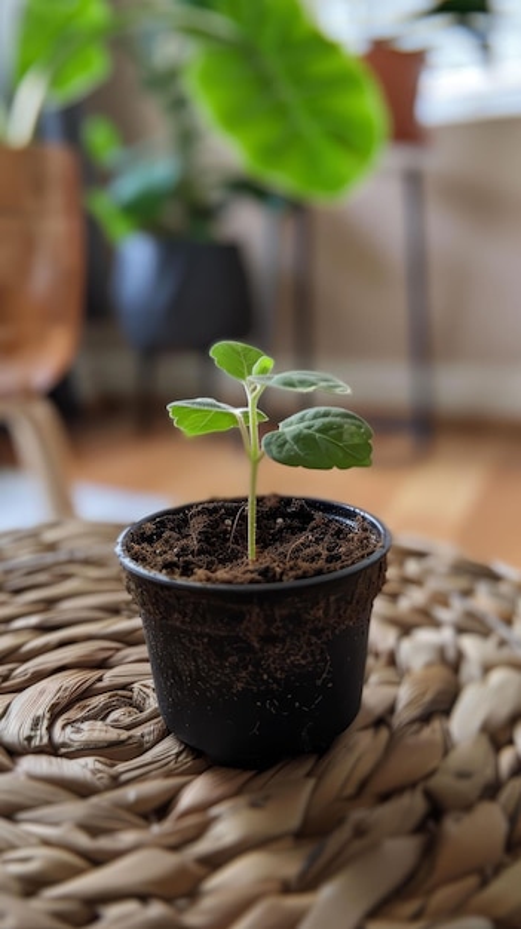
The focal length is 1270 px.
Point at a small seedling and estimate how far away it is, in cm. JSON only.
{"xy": [291, 432], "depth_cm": 39.7}
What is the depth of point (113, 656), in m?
0.484
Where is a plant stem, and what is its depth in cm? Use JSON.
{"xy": [253, 468], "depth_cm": 41.3}
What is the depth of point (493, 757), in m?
0.428
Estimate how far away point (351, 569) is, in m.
0.403
